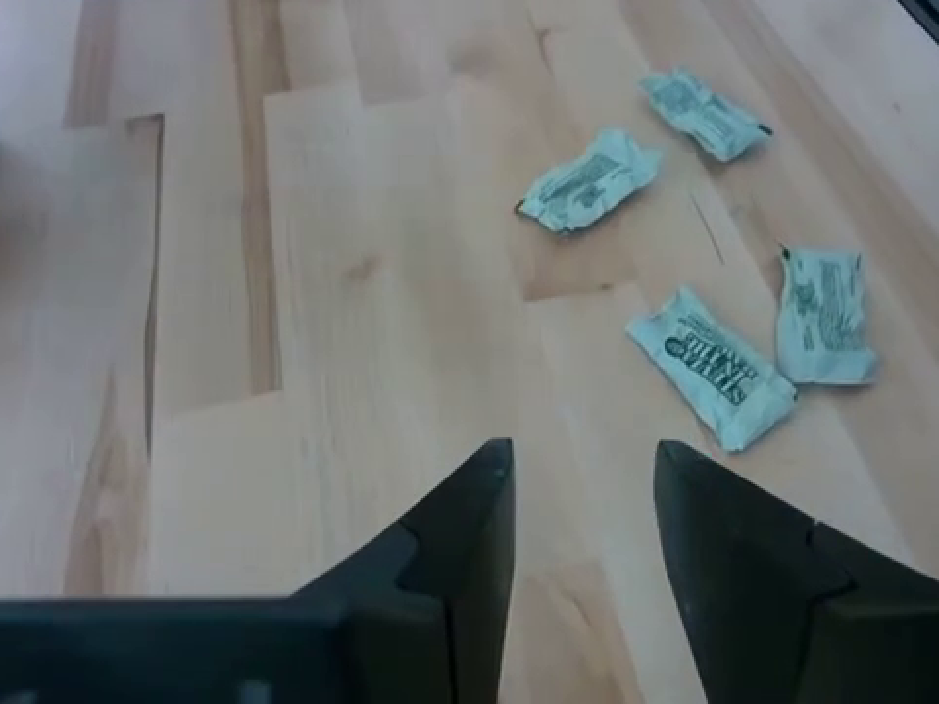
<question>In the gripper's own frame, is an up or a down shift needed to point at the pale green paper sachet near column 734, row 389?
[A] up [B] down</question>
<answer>B</answer>
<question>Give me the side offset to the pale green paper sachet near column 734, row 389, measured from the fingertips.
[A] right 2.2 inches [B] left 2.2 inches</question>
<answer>A</answer>
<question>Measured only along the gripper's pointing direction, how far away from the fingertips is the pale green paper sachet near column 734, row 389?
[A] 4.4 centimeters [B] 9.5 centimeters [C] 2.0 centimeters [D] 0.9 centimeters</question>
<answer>B</answer>
